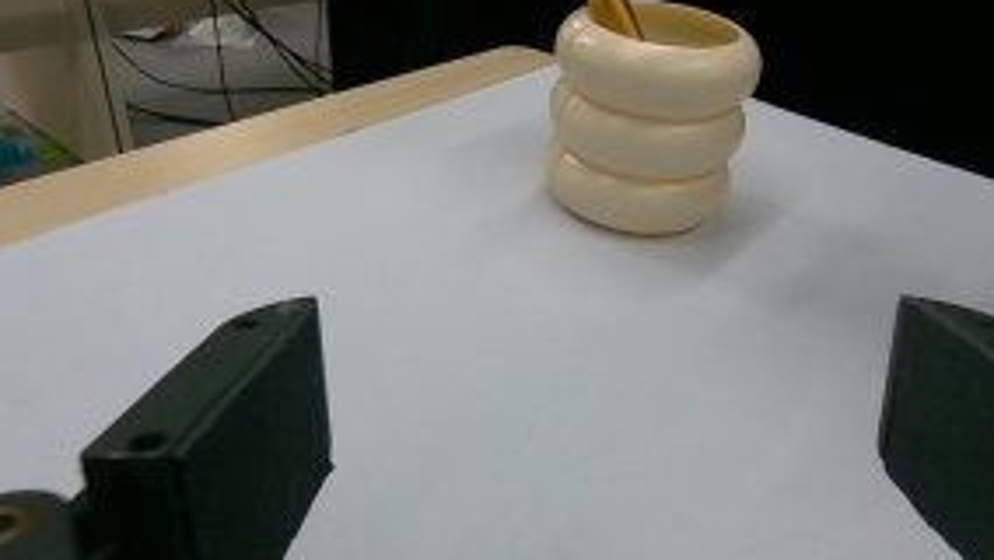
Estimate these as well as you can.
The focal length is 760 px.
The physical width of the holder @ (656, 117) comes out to 9.5 centimeters.
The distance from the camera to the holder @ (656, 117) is 35.9 centimeters.
